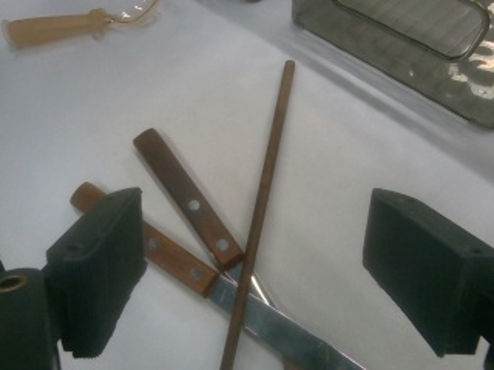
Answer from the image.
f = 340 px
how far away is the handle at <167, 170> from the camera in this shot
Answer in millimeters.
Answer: about 191 mm
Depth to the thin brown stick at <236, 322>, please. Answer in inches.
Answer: about 6.1 in
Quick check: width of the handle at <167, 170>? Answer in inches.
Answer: about 0.5 in
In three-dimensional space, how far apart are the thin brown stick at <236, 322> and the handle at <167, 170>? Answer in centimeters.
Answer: about 8.9 cm
